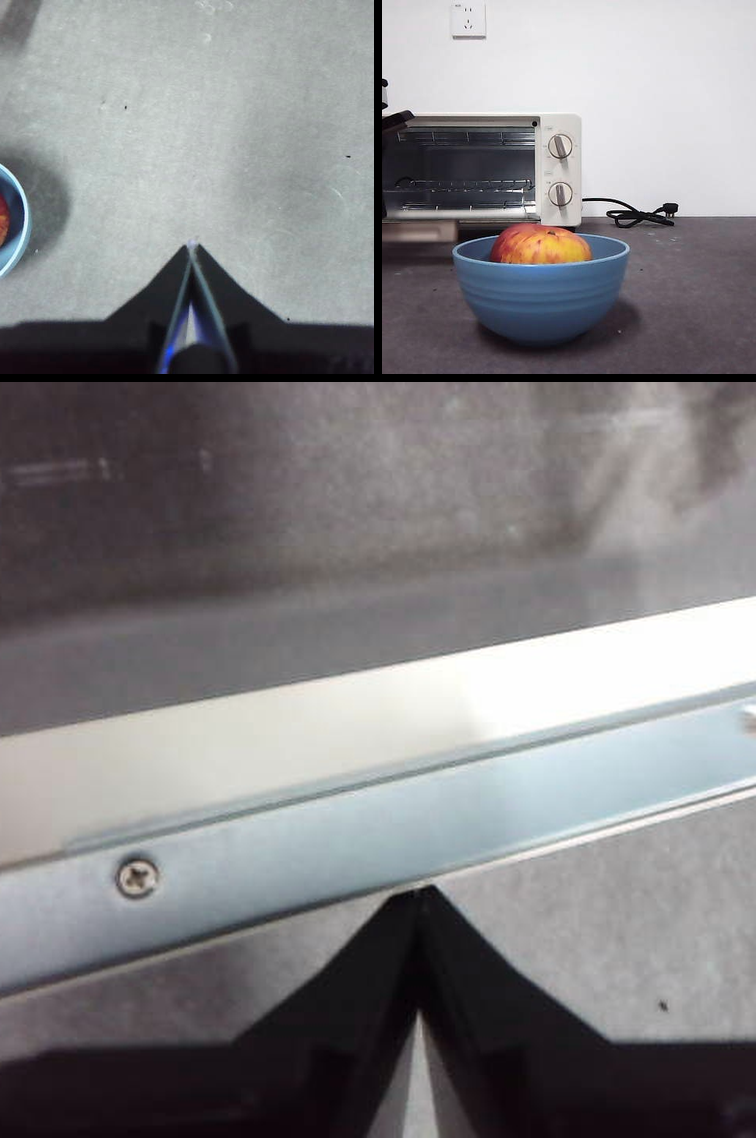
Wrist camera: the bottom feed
The segment joining the spot at pixel (304, 821) and the lowered oven door at (421, 806) has a length of 2.4 cm.
Between the spot at pixel (78, 1003) and the spot at pixel (304, 821), the greater distance from the camera belongs to the spot at pixel (78, 1003).
The lowered oven door at (421, 806) sits 14.7 cm from the camera.
Measured from the camera, the spot at pixel (246, 472) is 18.9 cm away.
Of the spot at pixel (129, 602) and the spot at pixel (498, 782), the more remote from the camera is the spot at pixel (129, 602).
The spot at pixel (374, 496) is at a depth of 19.7 cm.
A straight line from the spot at pixel (630, 748) to the spot at pixel (246, 472) would be 12.0 cm long.
